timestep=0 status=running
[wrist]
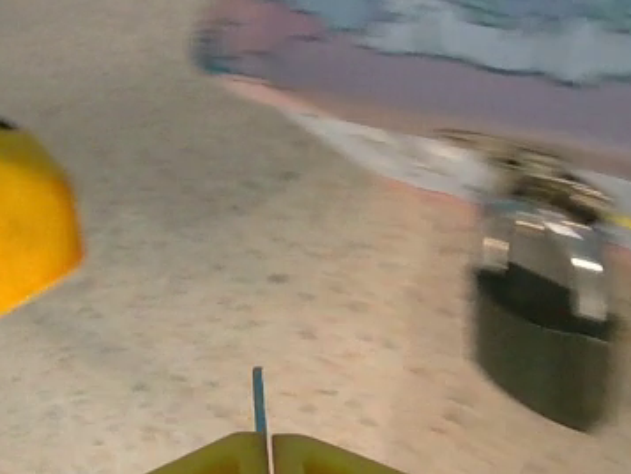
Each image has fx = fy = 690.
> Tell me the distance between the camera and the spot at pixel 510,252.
About 14.5 cm from the camera.
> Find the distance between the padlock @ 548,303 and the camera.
Its depth is about 14.0 cm.
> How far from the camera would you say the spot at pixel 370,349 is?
Around 19.6 cm.
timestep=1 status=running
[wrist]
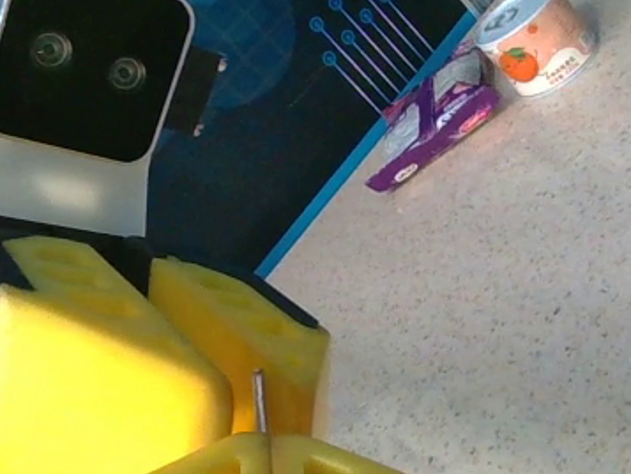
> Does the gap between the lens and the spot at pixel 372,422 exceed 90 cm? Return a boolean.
False
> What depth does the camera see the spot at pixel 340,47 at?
Around 82.9 cm.
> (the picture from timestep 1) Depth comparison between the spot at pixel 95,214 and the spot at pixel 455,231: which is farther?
The farther one is the spot at pixel 455,231.
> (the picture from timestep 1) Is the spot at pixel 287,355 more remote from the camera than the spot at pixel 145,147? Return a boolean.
False
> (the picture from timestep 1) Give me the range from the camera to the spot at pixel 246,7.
The depth is 78.0 cm.
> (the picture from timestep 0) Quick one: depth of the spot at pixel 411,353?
I'd say 18.7 cm.
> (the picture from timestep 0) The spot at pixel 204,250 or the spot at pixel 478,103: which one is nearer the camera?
Closer: the spot at pixel 478,103
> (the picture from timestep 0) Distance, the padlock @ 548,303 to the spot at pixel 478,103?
Approximately 5.0 cm.
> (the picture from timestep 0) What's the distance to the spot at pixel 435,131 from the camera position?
Its depth is about 12.1 cm.
